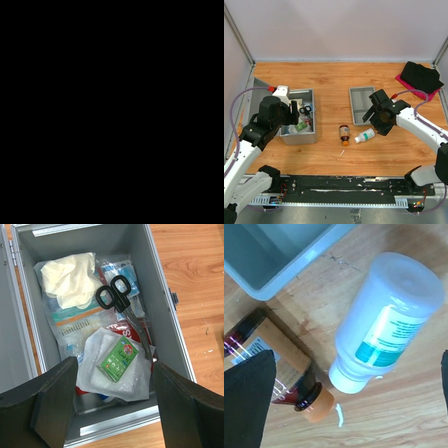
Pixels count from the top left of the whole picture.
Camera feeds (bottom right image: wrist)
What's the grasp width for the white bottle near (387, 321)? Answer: 41 millimetres
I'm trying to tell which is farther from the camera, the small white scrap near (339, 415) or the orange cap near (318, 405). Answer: the small white scrap
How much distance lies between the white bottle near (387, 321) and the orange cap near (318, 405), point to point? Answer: 119 millimetres
